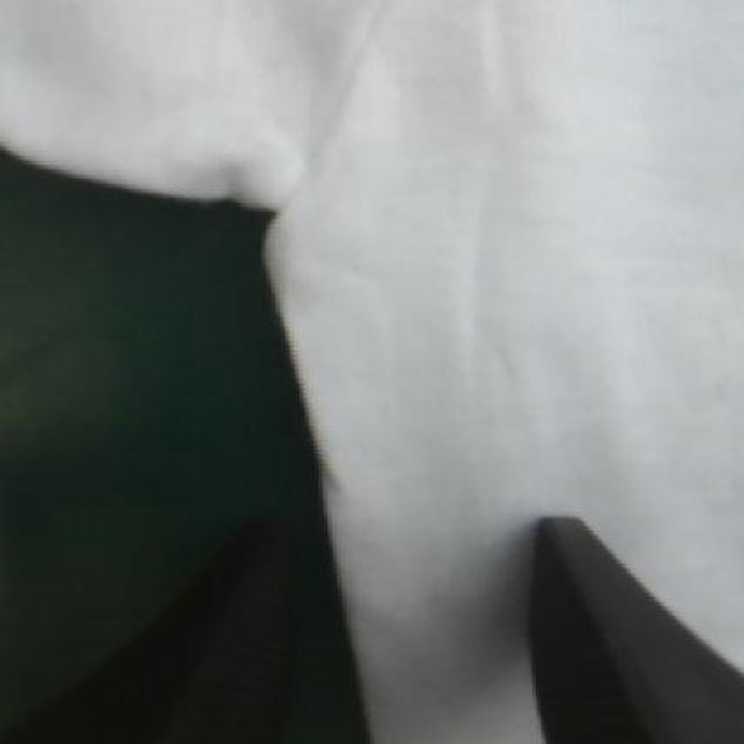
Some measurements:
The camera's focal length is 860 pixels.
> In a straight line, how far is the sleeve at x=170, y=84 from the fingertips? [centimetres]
7.2 centimetres, roughly.
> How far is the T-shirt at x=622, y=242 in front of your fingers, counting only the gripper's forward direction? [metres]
About 0.012 metres, forward only.
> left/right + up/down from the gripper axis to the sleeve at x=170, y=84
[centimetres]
Go 3.0 centimetres left and 6.5 centimetres up.
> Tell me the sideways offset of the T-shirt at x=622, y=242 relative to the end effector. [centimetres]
Just about 2.7 centimetres right.
